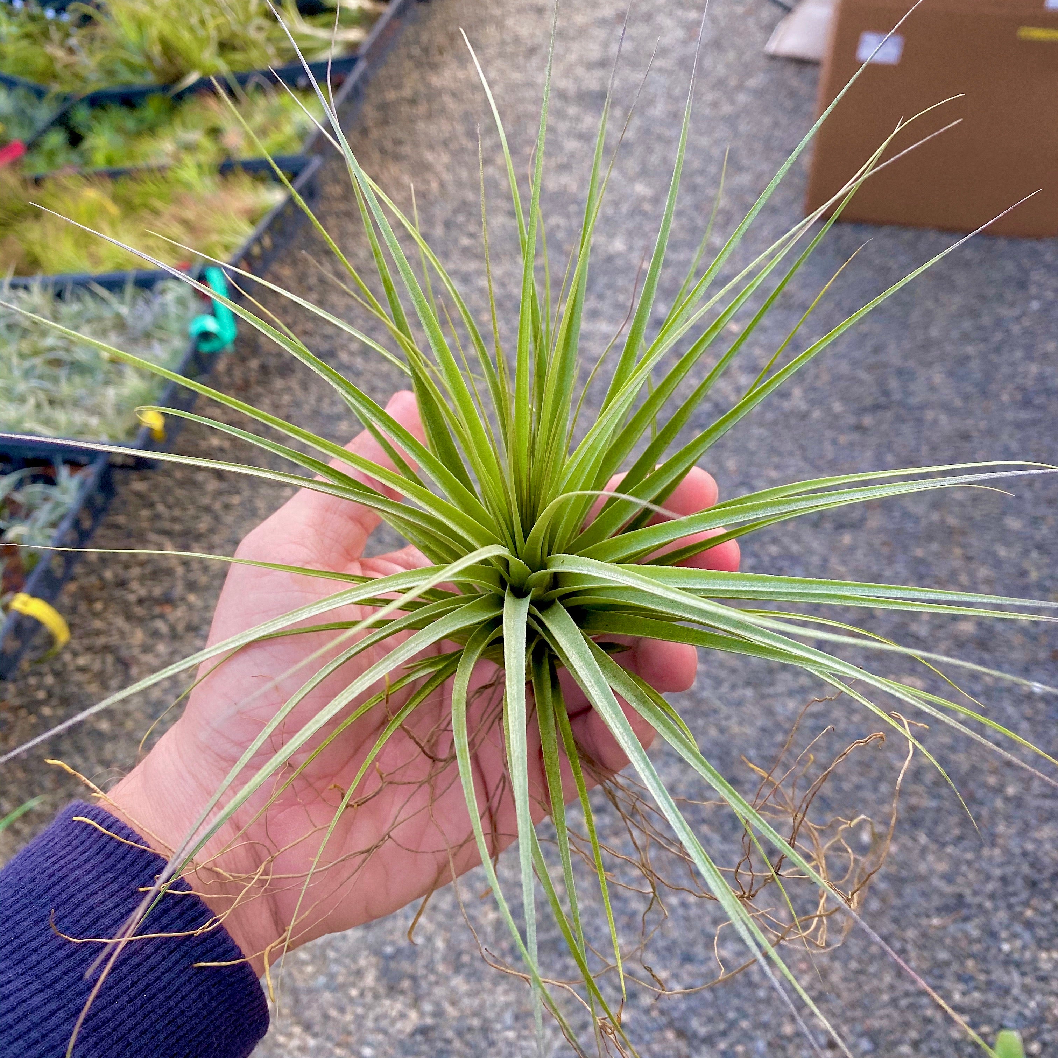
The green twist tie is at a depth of 995mm.
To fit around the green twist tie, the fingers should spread 32mm.
